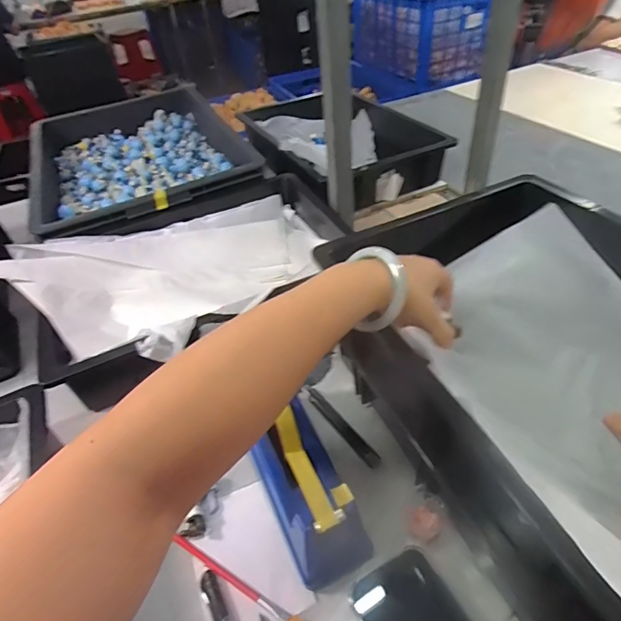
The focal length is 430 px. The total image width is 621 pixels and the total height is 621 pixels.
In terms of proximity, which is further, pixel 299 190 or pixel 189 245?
pixel 299 190

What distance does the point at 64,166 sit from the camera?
38.86 inches

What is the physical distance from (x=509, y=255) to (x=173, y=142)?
83.2 centimetres

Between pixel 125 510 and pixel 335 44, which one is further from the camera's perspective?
pixel 335 44

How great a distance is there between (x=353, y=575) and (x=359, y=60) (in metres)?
2.714

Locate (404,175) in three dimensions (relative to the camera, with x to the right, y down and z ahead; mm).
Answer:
(178, -256, 823)

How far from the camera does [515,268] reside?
1.640 ft

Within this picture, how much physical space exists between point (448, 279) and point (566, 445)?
0.171 metres

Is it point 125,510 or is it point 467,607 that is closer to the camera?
point 125,510

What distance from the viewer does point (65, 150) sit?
0.993m

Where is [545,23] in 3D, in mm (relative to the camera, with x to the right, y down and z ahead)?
(812, -992, 1500)

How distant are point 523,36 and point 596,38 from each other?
0.392 m

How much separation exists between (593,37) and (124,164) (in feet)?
5.956

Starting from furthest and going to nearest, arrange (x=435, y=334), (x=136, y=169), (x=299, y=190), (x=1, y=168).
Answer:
(x=1, y=168) → (x=136, y=169) → (x=299, y=190) → (x=435, y=334)

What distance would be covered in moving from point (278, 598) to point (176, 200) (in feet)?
1.961

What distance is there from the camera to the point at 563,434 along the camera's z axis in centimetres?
37.5

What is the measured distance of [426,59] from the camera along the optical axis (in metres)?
2.163

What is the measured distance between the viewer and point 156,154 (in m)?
0.948

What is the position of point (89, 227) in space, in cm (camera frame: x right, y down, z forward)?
(-35.2, -13.2, 69.1)

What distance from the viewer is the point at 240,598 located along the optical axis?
1.266 feet

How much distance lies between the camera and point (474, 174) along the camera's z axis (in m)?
0.772

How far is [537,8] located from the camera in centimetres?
145.5

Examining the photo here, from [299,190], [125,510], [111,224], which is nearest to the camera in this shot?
[125,510]
